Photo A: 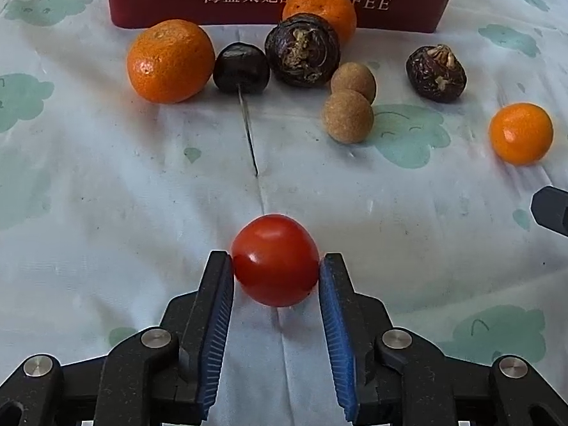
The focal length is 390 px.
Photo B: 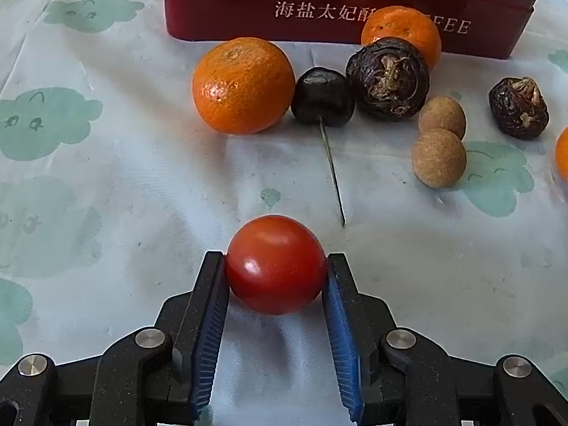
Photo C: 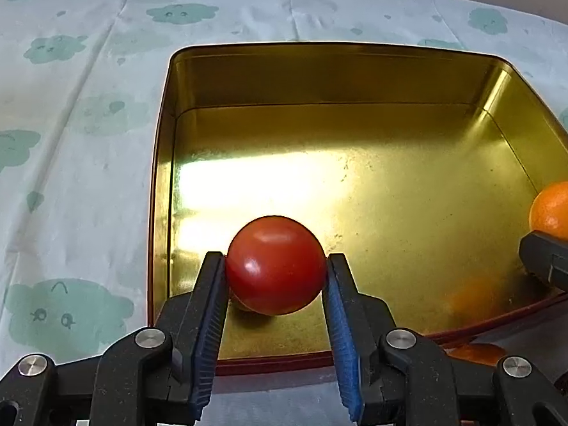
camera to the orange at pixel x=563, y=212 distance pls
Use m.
about 0.141 meters
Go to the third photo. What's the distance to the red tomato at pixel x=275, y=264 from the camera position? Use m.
about 0.103 meters
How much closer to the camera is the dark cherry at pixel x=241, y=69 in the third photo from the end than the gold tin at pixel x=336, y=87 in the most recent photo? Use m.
0.068 meters
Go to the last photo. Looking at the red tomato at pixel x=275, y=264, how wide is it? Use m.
about 0.028 meters
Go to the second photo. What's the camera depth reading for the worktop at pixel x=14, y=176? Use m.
about 0.142 meters
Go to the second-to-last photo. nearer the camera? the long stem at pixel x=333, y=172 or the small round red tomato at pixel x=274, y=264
the small round red tomato
